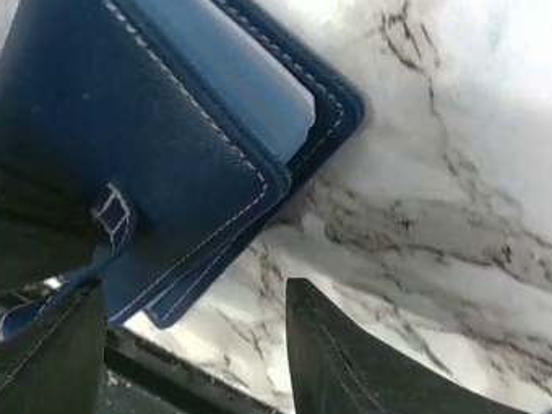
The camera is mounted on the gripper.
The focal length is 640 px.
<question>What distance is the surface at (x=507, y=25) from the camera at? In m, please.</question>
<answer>Approximately 0.112 m</answer>
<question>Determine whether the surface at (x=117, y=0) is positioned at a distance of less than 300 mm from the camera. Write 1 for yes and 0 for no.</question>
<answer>1</answer>
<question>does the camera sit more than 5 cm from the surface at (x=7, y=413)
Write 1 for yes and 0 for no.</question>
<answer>1</answer>
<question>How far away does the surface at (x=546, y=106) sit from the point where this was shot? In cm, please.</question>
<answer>Approximately 11.6 cm</answer>
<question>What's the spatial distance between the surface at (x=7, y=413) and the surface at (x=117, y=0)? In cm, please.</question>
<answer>Approximately 7.8 cm</answer>
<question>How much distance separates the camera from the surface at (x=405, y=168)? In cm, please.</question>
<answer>Approximately 13.5 cm</answer>
